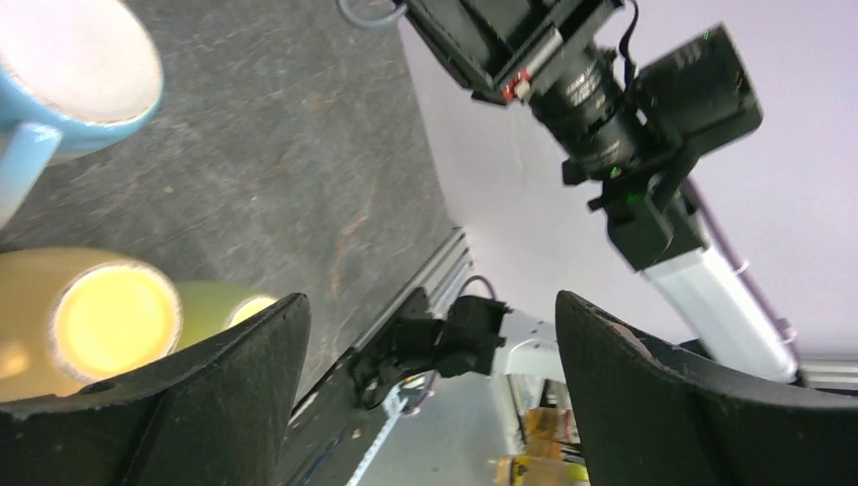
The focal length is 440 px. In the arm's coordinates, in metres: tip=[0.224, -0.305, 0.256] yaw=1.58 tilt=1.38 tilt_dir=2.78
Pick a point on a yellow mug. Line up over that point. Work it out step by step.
Yellow mug: at (90, 306)
Going straight down, the gripper lands at: (172, 320)
Gap right in the image ≈ -0.037 m
Gap up in the image ≈ 0.002 m
Image right, in the arm's axes = (cos(yaw), sin(yaw)) = (cos(1.58), sin(1.58)) = (-0.009, 1.000)
Image up, in the arm's axes = (-sin(yaw), cos(yaw)) = (-1.000, -0.009)
Move = gap right × image right + gap up × image up = -0.037 × (-0.009, 1.000) + 0.002 × (-1.000, -0.009) = (-0.002, -0.037) m
Goal = tip + move = (0.224, -0.305) + (-0.002, -0.037) = (0.222, -0.342) m
Distance to move = √((-0.002)² + (-0.037)²) = 0.037 m
Lined up before moving (within 0.02 m)? 0.037 ≥ 0.02, so no
